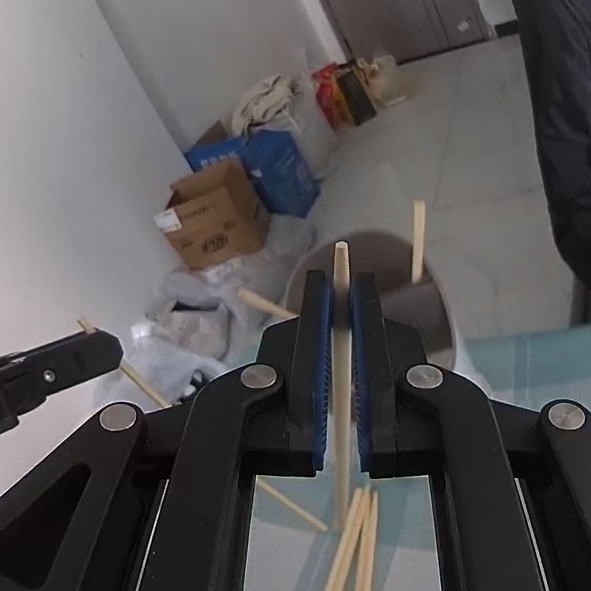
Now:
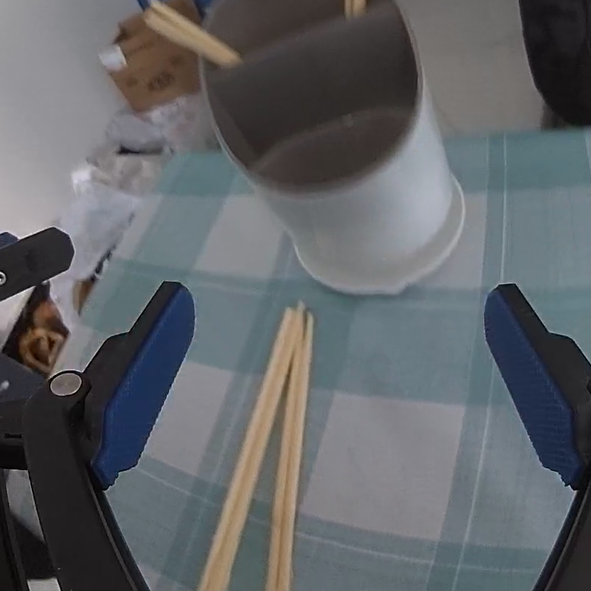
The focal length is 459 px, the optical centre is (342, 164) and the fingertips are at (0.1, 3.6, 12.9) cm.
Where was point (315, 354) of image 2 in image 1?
[380, 520]
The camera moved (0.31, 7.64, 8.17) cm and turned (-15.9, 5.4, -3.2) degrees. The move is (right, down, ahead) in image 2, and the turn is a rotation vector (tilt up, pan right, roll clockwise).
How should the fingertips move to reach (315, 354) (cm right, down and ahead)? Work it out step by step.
Match in image 1: (380, 520)
Lens distortion: too large to triangulate
Depth by eye ≈ 25.7 cm
Right of the camera ≈ -1.6 cm
Down from the camera ≈ 11.4 cm
From the fingertips = (right, down, depth) − fingertips = (-1.6, 11.4, 25.7) − (0.1, 3.6, 12.9) = (-1.7, 7.8, 12.8) cm
Between the fingers? no
